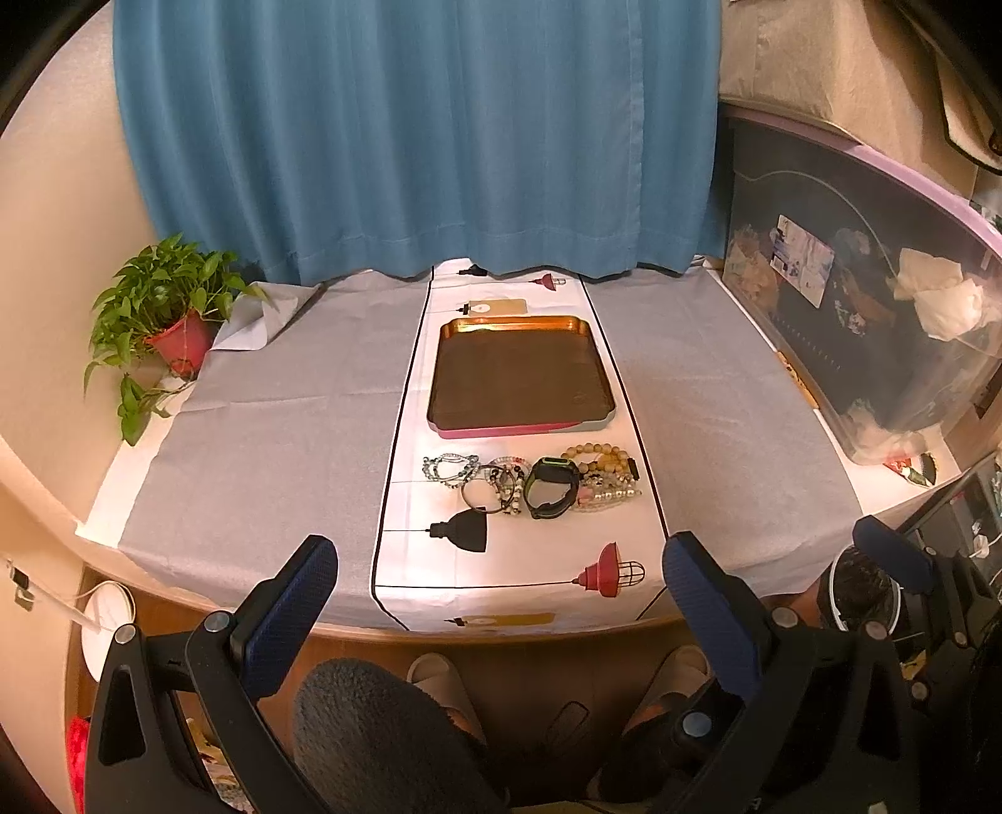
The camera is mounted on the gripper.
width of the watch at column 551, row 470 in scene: 6.3 centimetres.
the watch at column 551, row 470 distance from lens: 44.1 centimetres.
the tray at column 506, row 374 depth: 58.2 centimetres.
